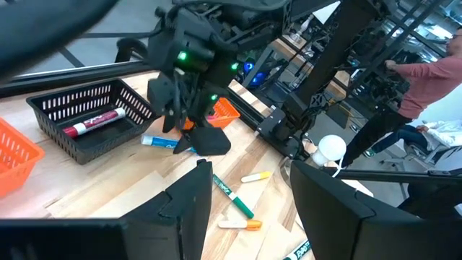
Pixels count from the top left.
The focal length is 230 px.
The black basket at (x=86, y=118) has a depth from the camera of 39.3 centimetres.
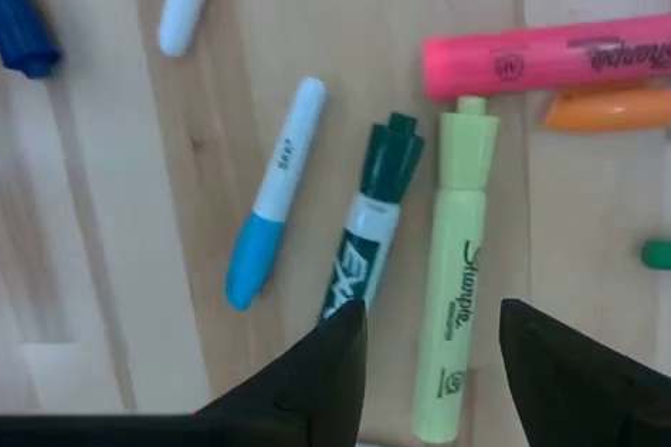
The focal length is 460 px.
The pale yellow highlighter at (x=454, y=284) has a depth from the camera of 15.3 centimetres.
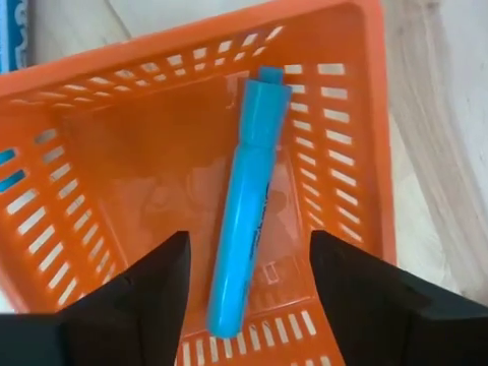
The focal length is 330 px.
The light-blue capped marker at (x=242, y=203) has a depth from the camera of 13.0 centimetres.
